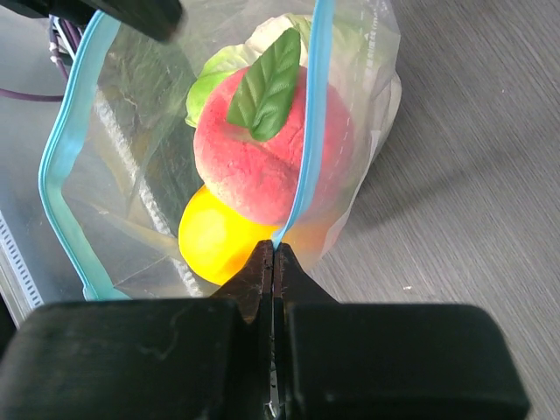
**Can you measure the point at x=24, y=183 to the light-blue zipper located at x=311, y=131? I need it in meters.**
0.662

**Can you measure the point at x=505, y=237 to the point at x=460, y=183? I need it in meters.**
0.061

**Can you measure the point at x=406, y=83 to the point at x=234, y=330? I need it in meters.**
0.327

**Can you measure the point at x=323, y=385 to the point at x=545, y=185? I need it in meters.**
0.334

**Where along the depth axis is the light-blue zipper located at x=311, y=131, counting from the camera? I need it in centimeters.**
12.0

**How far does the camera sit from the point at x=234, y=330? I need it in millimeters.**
43

